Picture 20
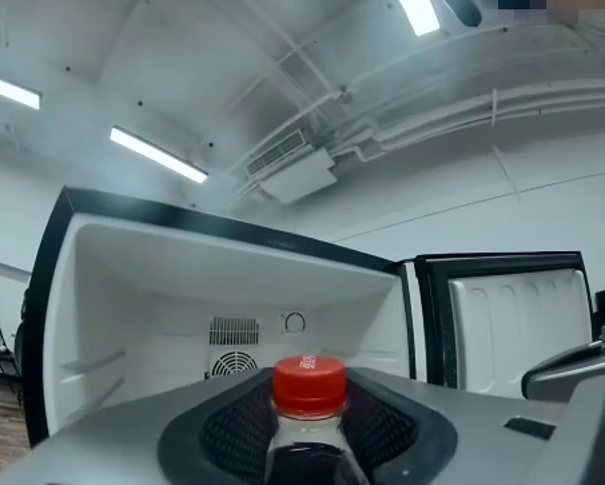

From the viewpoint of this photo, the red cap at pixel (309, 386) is 0.2 feet away.
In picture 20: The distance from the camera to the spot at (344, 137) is 6.8 feet.
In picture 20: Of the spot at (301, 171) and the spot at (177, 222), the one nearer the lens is the spot at (177, 222).
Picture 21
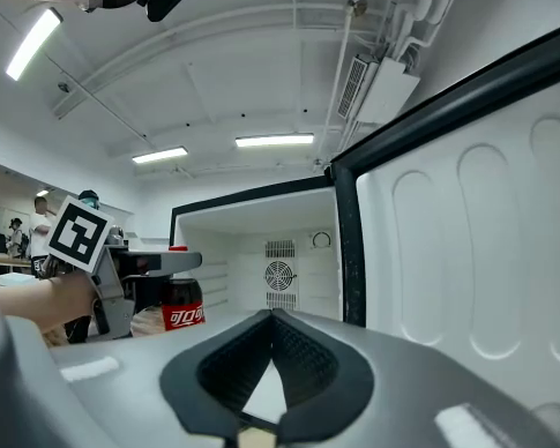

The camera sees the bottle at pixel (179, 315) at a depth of 0.7 feet.
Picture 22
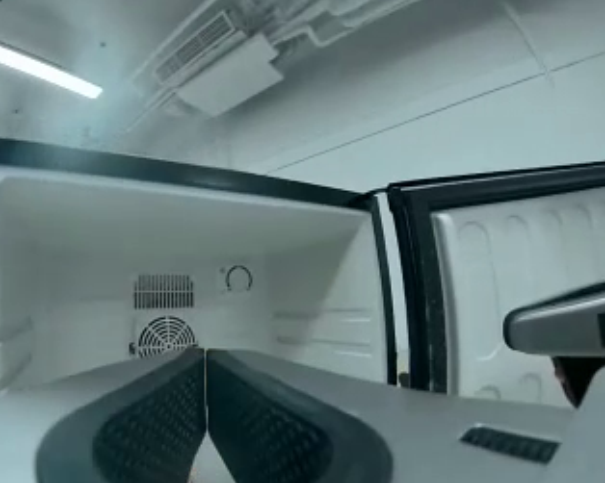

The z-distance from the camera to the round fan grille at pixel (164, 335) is 1.2 feet.
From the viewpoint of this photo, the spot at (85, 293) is 1.0 feet away.
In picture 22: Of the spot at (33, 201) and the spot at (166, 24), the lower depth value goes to the spot at (33, 201).
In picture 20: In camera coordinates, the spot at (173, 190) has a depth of 10.6 feet.
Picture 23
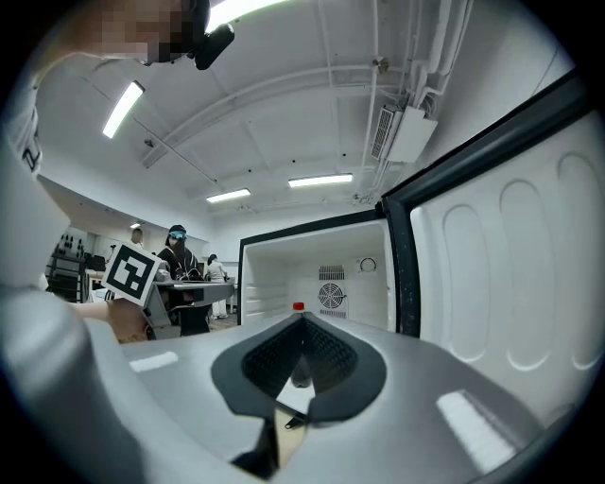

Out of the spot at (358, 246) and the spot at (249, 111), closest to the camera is the spot at (358, 246).
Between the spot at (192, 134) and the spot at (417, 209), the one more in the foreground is the spot at (417, 209).
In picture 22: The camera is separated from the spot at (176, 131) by 11.1 feet.
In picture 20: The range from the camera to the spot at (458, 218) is 5.5 feet.
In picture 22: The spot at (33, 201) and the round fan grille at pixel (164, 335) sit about 0.9 feet from each other.
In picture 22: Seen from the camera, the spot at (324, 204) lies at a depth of 1.0 feet.
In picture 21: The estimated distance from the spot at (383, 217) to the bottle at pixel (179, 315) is 0.9 feet.
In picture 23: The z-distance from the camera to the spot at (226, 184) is 11.4 feet.
